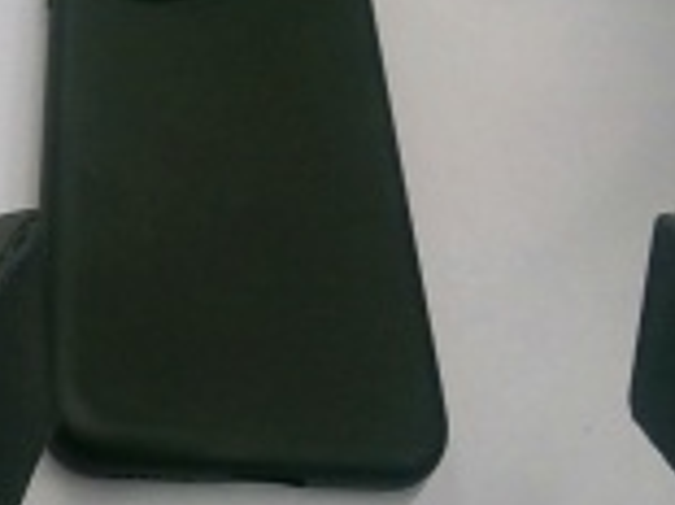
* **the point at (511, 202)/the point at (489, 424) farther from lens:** The point at (511, 202)
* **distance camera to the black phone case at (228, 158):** 18.8 cm
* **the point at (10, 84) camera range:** 18.7 cm
